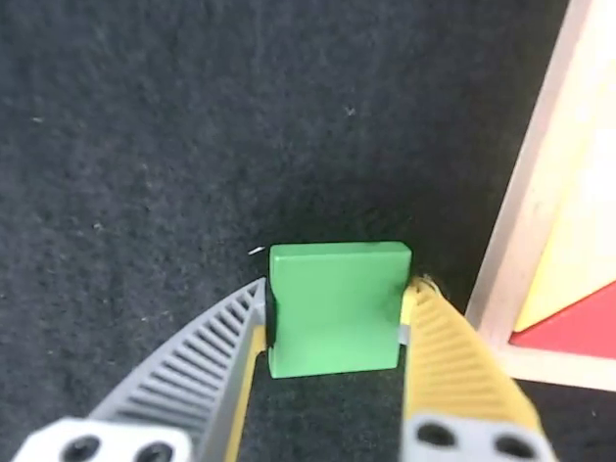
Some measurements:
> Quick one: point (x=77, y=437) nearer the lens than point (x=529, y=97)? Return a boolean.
True
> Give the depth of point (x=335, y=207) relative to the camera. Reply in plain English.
The depth at point (x=335, y=207) is 4.4 inches.
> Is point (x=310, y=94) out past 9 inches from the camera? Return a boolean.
False
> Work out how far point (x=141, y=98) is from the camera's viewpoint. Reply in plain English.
The camera sees point (x=141, y=98) at a depth of 4.0 inches.
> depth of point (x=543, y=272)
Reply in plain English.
Point (x=543, y=272) appears at a camera distance of 4.5 inches.
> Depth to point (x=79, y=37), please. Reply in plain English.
Point (x=79, y=37) sits 3.8 inches from the camera.
